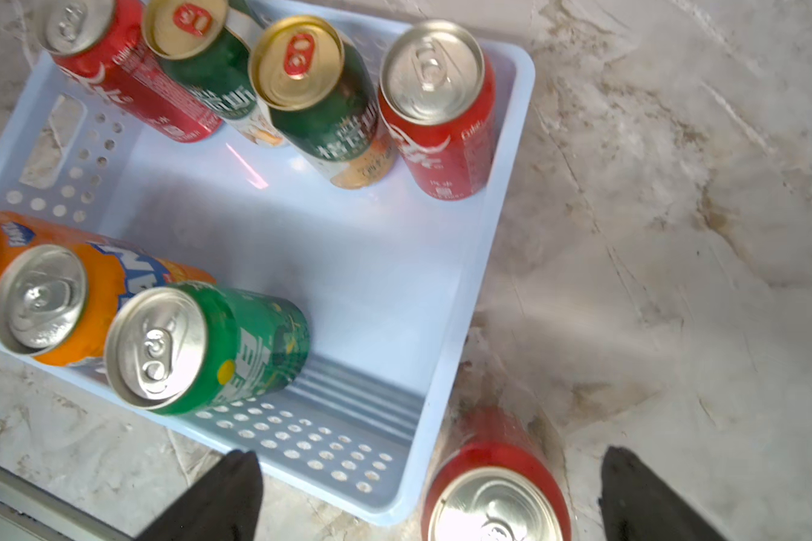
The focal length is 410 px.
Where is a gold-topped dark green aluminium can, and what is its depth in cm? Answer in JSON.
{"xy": [308, 72], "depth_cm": 22.0}
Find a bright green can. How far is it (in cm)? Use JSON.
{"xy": [203, 344], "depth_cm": 19.6}
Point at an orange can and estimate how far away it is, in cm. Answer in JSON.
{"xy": [66, 286], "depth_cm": 21.3}
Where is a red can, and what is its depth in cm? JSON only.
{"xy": [90, 37], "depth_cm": 24.7}
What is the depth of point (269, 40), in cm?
22.9
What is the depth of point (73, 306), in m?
0.211
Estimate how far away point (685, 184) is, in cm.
29.3
